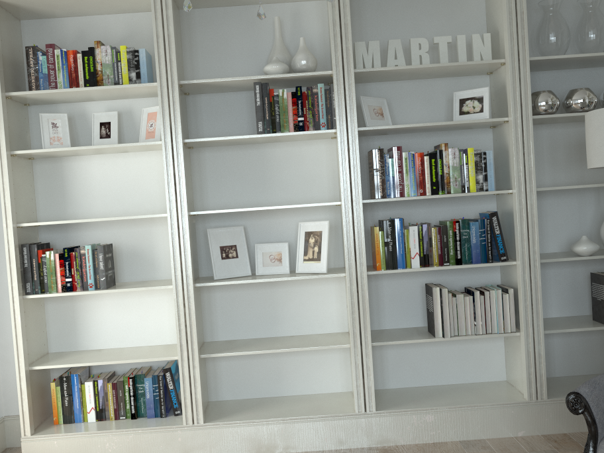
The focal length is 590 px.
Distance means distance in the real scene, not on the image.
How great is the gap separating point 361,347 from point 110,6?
2.47 metres

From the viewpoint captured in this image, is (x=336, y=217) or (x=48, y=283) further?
(x=336, y=217)

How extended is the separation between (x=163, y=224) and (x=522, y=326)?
2197 millimetres

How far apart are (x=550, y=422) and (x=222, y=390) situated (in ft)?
6.34

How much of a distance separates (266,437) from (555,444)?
1.58 m

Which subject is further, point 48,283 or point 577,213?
point 577,213

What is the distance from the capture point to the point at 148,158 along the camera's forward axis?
3.61 m

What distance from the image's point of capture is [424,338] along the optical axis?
339 centimetres

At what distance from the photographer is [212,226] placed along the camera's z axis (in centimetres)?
364

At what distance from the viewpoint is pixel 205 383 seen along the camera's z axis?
3607 mm

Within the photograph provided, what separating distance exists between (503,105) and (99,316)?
2.75 metres

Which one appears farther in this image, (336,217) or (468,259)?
(336,217)

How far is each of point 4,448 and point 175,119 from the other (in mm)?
2310

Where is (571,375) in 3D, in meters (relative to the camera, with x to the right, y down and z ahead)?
(1.70, 0.94, 3.72)

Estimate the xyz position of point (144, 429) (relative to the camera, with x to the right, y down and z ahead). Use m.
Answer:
(-0.89, 1.14, 3.28)

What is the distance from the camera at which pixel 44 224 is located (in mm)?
3285

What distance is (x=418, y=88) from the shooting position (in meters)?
3.64

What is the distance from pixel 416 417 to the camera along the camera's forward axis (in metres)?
3.32

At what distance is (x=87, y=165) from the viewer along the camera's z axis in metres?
3.60

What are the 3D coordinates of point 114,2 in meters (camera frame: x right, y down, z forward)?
(-1.09, -1.30, 3.39)

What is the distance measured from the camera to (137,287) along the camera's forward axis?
3.32 meters
